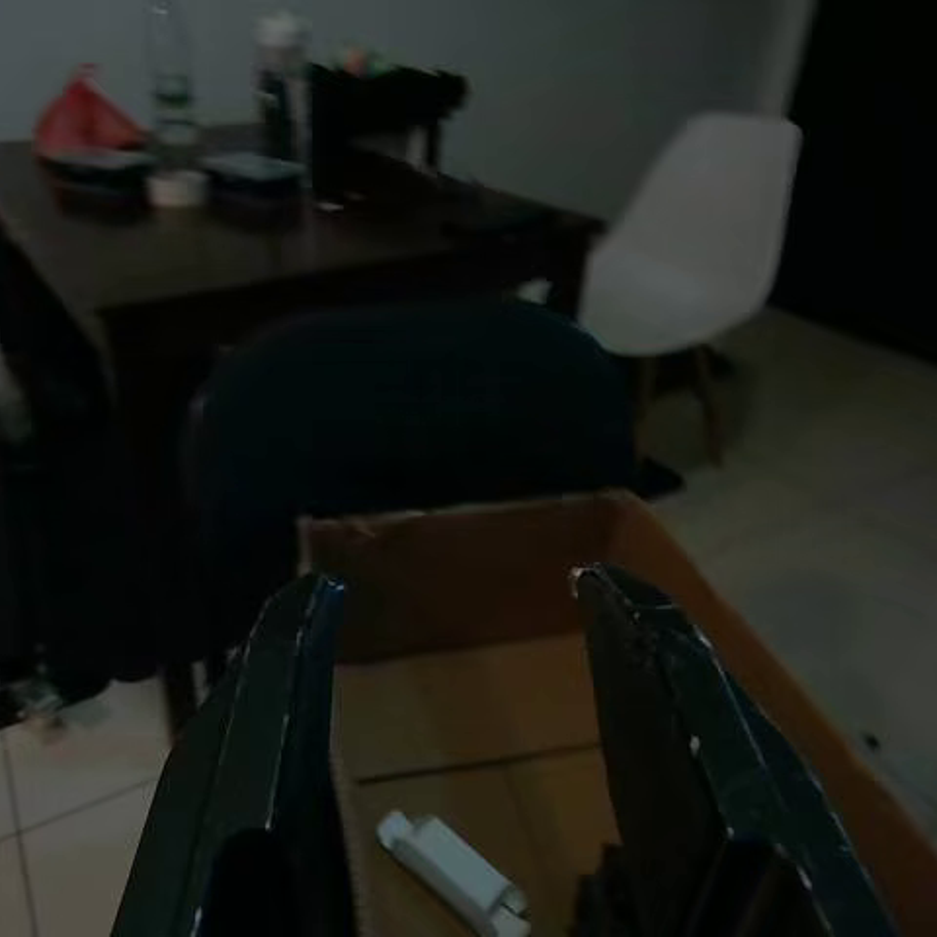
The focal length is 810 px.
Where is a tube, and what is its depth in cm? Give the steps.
Position in the image: (449, 871)
Endpoints: (438, 896), (477, 853)
Size in pixels = √((477 − 438)² + (896 − 853)²) = 58 px
Physical size ≈ 4.0 cm
Depth = focal length × physical size ÷ size in pixels = 810 × 4.0 ÷ 58 = 55.9 cm
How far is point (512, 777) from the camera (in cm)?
65.6
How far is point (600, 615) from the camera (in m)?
0.10
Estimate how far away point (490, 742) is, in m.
0.68
